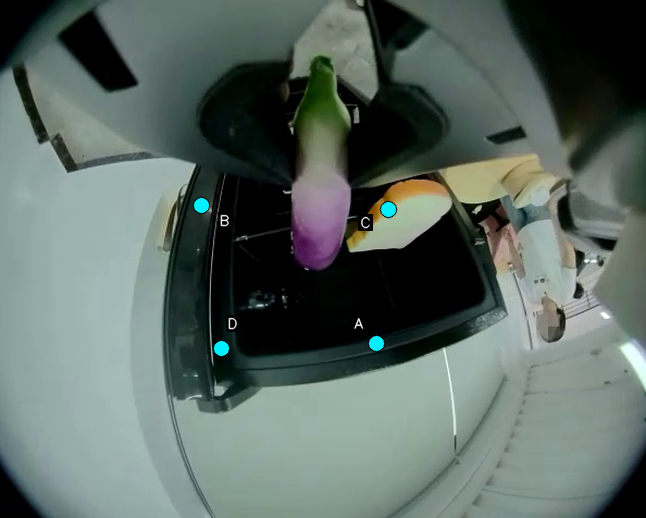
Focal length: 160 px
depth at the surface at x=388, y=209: 0.164 m.
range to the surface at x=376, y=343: 0.148 m.
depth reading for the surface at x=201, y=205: 0.174 m.
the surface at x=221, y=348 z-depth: 0.150 m.
